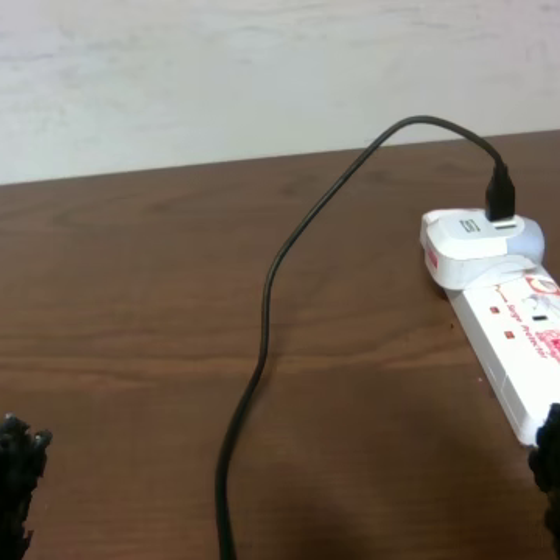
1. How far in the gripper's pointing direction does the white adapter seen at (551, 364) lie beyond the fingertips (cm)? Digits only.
15.2
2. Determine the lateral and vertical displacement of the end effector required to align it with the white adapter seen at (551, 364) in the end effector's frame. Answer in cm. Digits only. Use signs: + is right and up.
(14.7, -8.1)
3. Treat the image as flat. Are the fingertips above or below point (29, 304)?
below
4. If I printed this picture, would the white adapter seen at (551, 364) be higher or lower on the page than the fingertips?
higher
